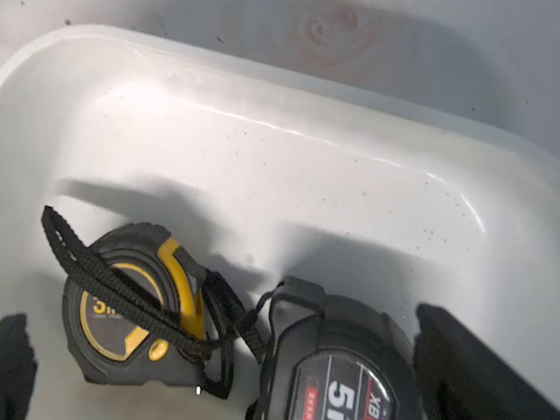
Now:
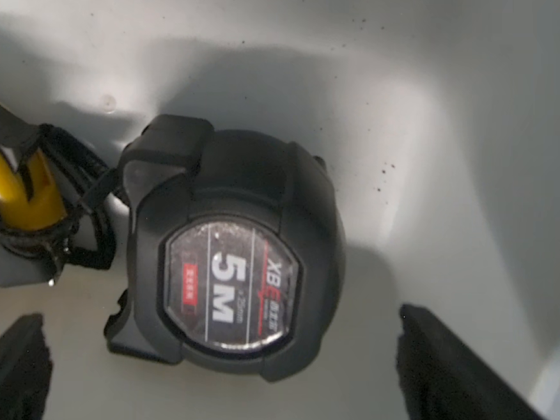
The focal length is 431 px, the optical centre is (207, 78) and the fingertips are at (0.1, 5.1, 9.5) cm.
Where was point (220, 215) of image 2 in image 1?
[340, 350]
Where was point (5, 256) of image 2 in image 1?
[177, 357]
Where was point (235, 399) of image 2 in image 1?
out of view
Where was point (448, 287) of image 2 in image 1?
out of view
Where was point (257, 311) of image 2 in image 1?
out of view
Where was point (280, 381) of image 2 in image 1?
out of view
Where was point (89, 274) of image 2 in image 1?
[213, 398]
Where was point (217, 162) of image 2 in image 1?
[335, 313]
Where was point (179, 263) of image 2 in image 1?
[305, 386]
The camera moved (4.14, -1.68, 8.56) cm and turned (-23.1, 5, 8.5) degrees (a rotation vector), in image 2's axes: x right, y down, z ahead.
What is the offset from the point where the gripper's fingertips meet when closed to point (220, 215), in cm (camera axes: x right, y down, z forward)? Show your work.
In image 1: (340, 350)
Lens distortion: small, but non-square pixels can throw off triangulation
Depth by eye ≈ 11.2 cm
Right of the camera ≈ 0.3 cm
Down from the camera ≈ 3.3 cm
From the fingertips = (right, down, depth) - fingertips = (0.3, 3.3, 11.2) - (0.1, 5.1, 9.5) = (0.2, -1.8, 1.7) cm
Would closing now pinch that exact spot? no
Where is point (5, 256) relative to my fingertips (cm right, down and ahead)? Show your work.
In image 1: (177, 357)
Lens distortion: small
Without the rotation = (177, 357) rotated by (23.1, -5, -8.5) degrees = (170, 158)
Shift in x = 170 - 5 = 165 px
Pixels from centre = 170 - 207 = -37 px
Depth = (focal length × move right - pixels from centre × move ahead) / shift = (431 × 4.14 - (-37) × 8.56) / 165 = (1784.34 - (-316.72)) / 165 = 2101.06 / 165 = 12.7 cm
Right of the camera ≈ -6.0 cm
Down from the camera ≈ 4.9 cm
From the fingertips = (right, down, depth) - fingertips = (-6.0, 4.9, 12.7) - (0.1, 5.1, 9.5) = (-6.1, -0.2, 3.2) cm
Would closing now pinch that exact spot? no
